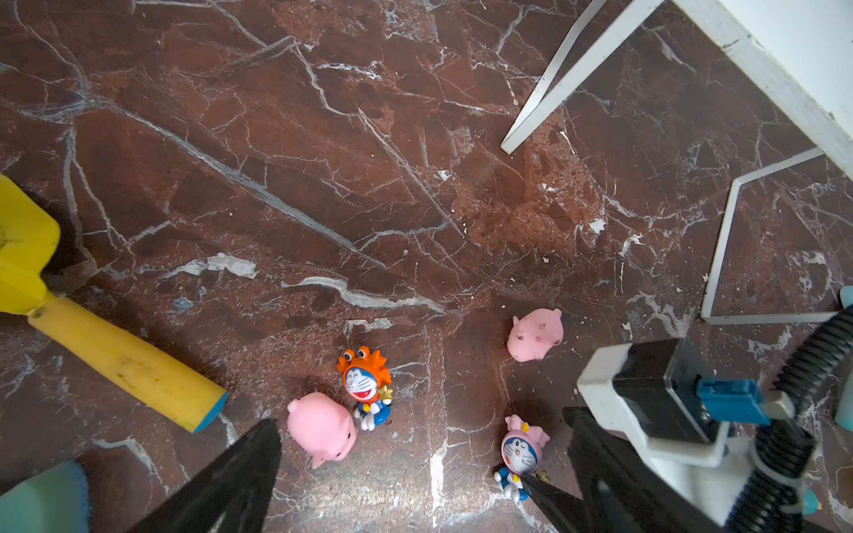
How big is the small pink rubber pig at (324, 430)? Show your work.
Actual size ≈ 4.5 cm
Opposite edges: (302, 397), (343, 458)
Size in the image = √((343 - 302)² + (458 - 397)²) = 73 px
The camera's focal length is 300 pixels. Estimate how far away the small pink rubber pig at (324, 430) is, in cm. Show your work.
Depth = focal length · actual size / size in the image = 300 · 4.5 / 73 = 18.5 cm
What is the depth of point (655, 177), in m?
0.355
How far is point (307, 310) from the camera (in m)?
0.222
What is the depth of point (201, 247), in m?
0.210
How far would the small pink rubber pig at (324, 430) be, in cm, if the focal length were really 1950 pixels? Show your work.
Depth = focal length · actual size / size in the image = 1950 · 4.5 / 73 = 120.2 cm
